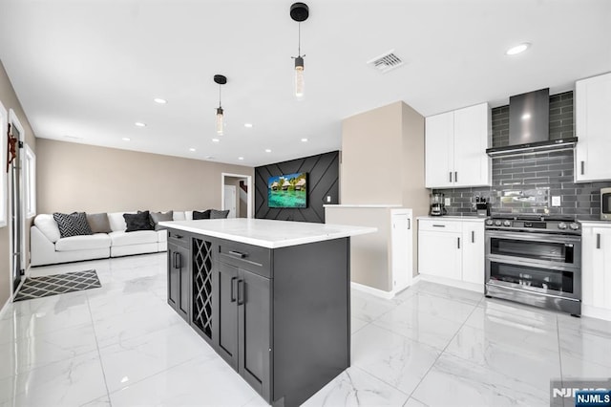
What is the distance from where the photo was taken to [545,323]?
2365 millimetres

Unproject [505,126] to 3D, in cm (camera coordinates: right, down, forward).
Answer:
(275, -106, 344)

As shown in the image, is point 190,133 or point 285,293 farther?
point 190,133

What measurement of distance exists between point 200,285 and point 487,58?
3.26 metres

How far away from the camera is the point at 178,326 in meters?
2.29

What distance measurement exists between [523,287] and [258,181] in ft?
25.0

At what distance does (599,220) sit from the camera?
266cm

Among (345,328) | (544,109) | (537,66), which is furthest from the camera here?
(544,109)

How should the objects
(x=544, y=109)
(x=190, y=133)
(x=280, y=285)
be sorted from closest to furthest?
(x=280, y=285), (x=544, y=109), (x=190, y=133)

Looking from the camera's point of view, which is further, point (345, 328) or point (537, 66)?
point (537, 66)

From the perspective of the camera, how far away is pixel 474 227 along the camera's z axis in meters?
3.15

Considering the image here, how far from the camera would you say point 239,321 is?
150 centimetres

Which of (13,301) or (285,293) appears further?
(13,301)

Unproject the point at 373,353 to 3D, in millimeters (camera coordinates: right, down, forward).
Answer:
(517, 1131, 1892)

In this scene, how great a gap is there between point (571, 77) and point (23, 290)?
6.93 meters

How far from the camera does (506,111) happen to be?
3.42 metres

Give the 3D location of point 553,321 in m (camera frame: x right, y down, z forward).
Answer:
(2.38, 1.14, 2.41)

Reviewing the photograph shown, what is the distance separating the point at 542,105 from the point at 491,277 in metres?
2.12

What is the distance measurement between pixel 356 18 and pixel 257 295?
2012 mm

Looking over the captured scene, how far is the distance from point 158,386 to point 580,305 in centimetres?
377

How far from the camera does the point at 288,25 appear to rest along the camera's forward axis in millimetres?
1880

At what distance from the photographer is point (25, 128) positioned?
3912 mm

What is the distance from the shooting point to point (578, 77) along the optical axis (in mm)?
2672
